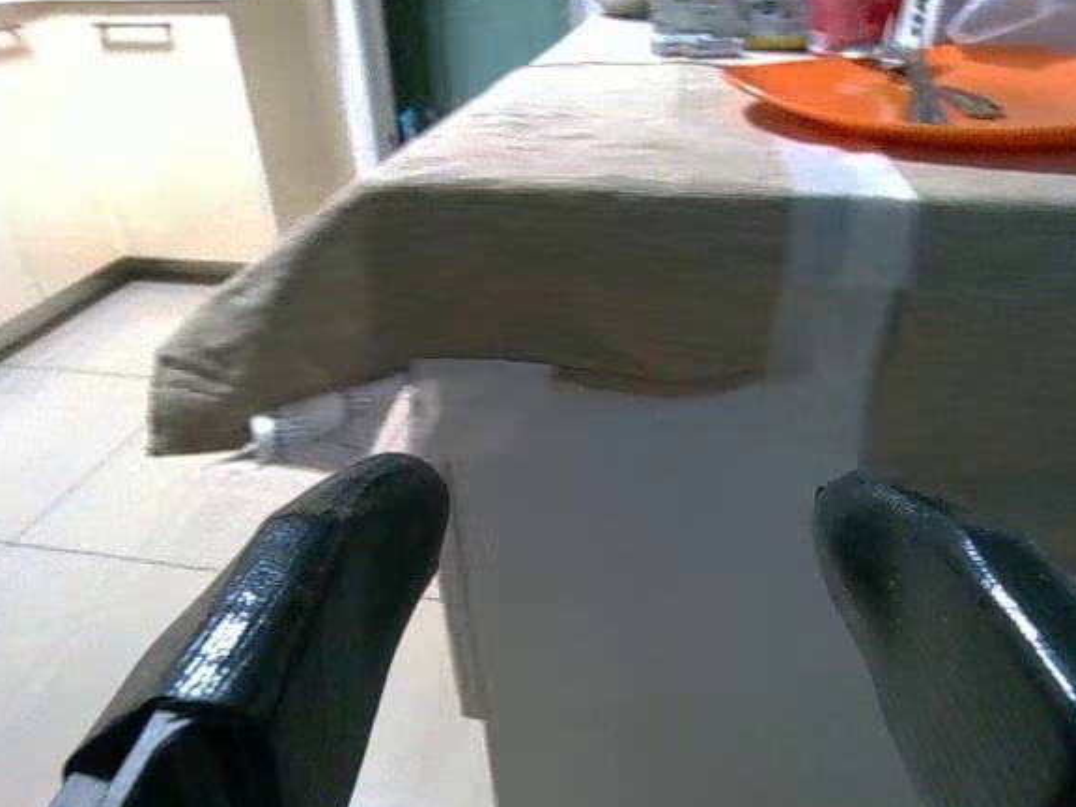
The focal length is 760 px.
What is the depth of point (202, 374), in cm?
33.2
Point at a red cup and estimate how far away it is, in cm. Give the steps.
Position in the image: (850, 4)
Endpoints: (811, 14), (893, 14)
Apparent span = 893 - 811 = 82 px
True span: about 6.2 cm
Distance from the camera = focal length * true span / apparent span = 760 * 6.2 / 82 = 57.5 cm
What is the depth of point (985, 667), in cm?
6.8
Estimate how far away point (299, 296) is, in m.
0.327
